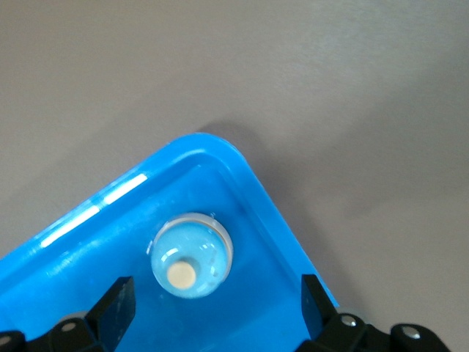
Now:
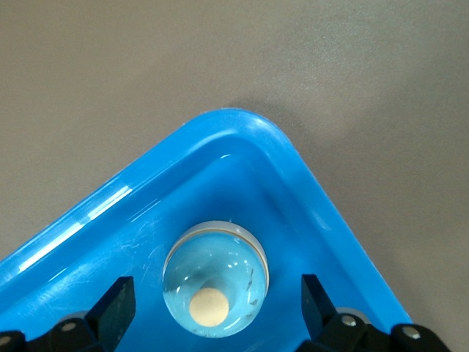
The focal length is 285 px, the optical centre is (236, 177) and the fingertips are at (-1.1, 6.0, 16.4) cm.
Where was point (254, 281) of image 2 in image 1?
[216, 259]
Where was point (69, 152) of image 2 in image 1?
[85, 154]
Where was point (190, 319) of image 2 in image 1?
[169, 283]
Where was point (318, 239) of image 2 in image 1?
[265, 232]
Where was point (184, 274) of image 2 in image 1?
[166, 252]
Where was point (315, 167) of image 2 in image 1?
[266, 175]
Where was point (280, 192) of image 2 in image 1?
[239, 195]
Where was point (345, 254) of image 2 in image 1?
[283, 244]
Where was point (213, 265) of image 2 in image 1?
[187, 246]
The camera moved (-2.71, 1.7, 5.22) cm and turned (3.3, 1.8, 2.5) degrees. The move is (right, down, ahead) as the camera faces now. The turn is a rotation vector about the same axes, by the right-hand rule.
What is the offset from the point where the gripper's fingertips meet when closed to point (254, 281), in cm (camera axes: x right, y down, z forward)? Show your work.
In image 1: (216, 259)
Lens distortion: small
Corrected for the turn = (216, 259) rotated by (-3.3, -1.8, -2.5) degrees = (211, 278)
Shift in x = 211 − 254 = -43 px
Pixels from centre = 211 − 236 = -25 px
Depth = (focal length × move right − pixels from centre × move ahead) ÷ shift = (285 × (-2.71) − (-25) × 5.22) ÷ (-43) = (-772.35 − (-130.5)) ÷ (-43) = -641.85 ÷ (-43) = 14.9 cm
Right of the camera = (x − centre x) × depth ÷ focal length = (254 − 236) × 14.9 ÷ 285 = 0.9 cm
Down from the camera = (y − centre y) × depth ÷ focal length = (281 − 177) × 14.9 ÷ 285 = 5.4 cm
From the fingertips = (right, down, depth) − fingertips = (0.9, 5.4, 14.9) − (-1.1, 6.0, 16.4) = (2.0, -0.6, -1.5) cm
Would closing now pinch that exact spot? maybe
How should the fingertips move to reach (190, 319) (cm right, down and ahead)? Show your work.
In image 1: (169, 283)
Lens distortion: small
Corrected for the turn = (169, 283) rotated by (-3.3, -1.8, -2.5) degrees = (163, 306)
Shift in x = 163 − 190 = -27 px
Pixels from centre = 163 − 236 = -73 px
Depth = (focal length × move right − pixels from centre × move ahead) ÷ shift = (285 × (-2.71) − (-73) × 5.22) ÷ (-27) = (-772.35 − (-381.06)) ÷ (-27) = -391.29 ÷ (-27) = 14.5 cm
Right of the camera = (x − centre x) × depth ÷ focal length = (190 − 236) × 14.5 ÷ 285 = -2.3 cm
Down from the camera = (y − centre y) × depth ÷ focal length = (319 − 177) × 14.5 ÷ 285 = 7.2 cm
From the fingertips = (right, down, depth) − fingertips = (-2.3, 7.2, 14.5) − (-1.1, 6.0, 16.4) = (-1.2, 1.2, -1.9) cm
Would closing now pinch that exact spot? maybe
